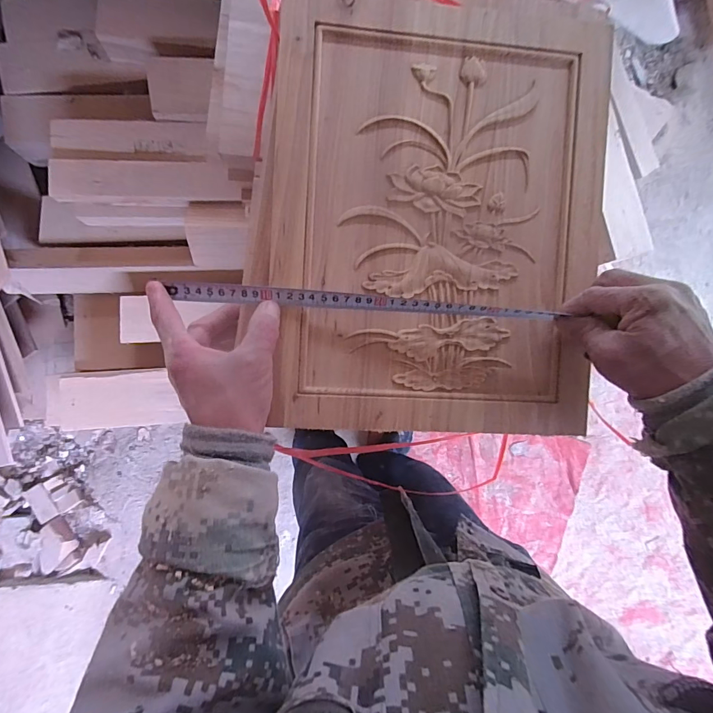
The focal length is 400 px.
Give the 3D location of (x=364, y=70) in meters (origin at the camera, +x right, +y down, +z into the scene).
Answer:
(0.006, -0.254, 0.351)

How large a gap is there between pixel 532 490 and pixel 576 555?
28.0 cm

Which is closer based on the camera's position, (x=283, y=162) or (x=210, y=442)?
(x=210, y=442)

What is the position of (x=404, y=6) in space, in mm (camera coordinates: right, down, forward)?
(42, -311, 351)

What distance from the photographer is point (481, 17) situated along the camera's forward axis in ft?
1.183

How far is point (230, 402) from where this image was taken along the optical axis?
0.292 metres

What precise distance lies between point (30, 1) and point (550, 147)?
1285 mm

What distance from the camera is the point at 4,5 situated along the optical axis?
89.6 centimetres

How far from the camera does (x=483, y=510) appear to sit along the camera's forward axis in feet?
4.582

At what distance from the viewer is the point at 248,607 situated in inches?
10.87

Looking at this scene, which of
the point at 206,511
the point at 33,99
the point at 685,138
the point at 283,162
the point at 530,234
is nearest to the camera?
the point at 206,511

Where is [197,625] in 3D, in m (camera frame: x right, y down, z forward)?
(-0.101, 0.170, 0.252)

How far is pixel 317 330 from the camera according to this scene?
362mm

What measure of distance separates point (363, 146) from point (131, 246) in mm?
861

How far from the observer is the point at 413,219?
1.201 ft

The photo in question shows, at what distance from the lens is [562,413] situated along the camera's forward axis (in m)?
0.399

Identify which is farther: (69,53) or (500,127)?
(69,53)

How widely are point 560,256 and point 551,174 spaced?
0.077 meters

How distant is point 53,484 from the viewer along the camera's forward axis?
3.964 feet

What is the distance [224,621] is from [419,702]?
12.4 centimetres

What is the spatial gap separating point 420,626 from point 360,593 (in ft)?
0.815

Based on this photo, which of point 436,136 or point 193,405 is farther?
point 436,136

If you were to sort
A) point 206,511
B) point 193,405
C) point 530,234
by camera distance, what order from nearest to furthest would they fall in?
point 206,511 → point 193,405 → point 530,234
